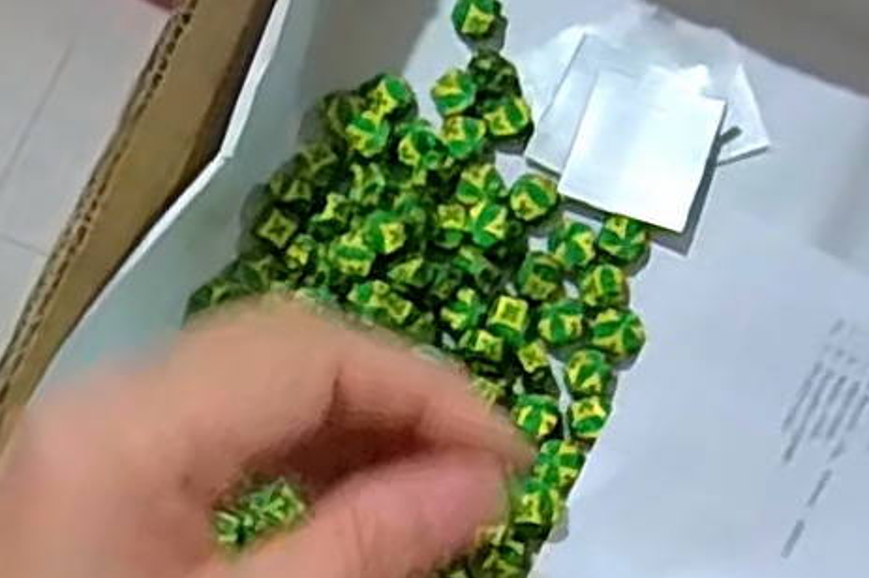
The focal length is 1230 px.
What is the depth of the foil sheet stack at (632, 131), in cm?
31.9
